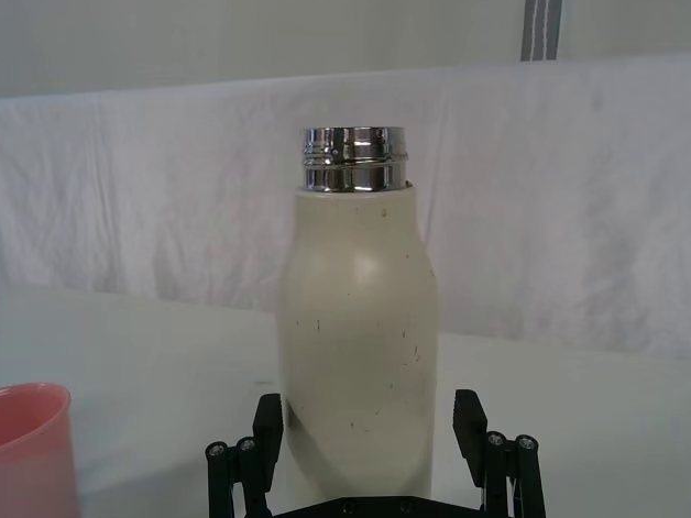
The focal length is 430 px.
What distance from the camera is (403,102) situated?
0.523 metres

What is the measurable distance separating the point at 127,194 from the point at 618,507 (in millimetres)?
723

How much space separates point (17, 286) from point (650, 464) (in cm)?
90.0

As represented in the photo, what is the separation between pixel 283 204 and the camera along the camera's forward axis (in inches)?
23.99

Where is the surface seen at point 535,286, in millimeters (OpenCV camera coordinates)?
(231, 33, 522)

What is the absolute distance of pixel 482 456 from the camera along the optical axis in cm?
14.8

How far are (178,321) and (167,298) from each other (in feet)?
0.569

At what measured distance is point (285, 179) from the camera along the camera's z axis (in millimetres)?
600

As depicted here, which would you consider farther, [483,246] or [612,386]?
[483,246]

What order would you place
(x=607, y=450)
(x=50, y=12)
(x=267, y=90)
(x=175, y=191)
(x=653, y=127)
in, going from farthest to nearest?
1. (x=50, y=12)
2. (x=175, y=191)
3. (x=267, y=90)
4. (x=653, y=127)
5. (x=607, y=450)

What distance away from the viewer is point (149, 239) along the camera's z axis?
2.304 ft

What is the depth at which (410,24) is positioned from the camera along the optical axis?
727 mm

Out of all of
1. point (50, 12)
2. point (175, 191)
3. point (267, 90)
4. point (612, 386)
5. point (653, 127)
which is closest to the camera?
point (612, 386)

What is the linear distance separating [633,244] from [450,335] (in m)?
0.227

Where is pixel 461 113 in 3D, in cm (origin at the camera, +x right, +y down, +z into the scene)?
(13.5, -16.9, 50.3)

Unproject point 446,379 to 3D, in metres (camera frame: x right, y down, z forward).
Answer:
(0.095, 0.115, 0.407)

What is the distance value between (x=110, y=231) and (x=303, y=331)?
2.274ft

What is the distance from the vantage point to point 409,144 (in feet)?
1.739

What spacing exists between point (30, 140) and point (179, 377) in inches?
22.40

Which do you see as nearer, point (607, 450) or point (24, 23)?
point (607, 450)

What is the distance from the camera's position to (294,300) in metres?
0.148

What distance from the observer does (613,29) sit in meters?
0.625

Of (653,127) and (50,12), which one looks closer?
(653,127)
